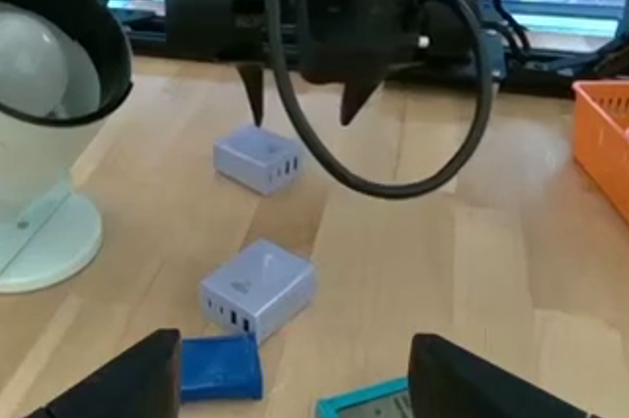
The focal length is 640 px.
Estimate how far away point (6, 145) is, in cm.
32.5
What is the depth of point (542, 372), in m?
0.35
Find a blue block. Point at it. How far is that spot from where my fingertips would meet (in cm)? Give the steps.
Where the fingertips would meet: at (293, 359), depth ≈ 11.0 cm
Blue block: at (221, 376), depth ≈ 32.8 cm
Forward = object depth − fingertip depth = 32.8 − 11.0 = 21.8 cm
Right of the fingertips ≈ -1.7 cm
Down from the fingertips ≈ 4.7 cm
Straight-line distance = √(forward² + right² + down²) = √(21.8² + (-1.7)² + 4.7²) = 22.4 cm
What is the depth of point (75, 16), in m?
0.36
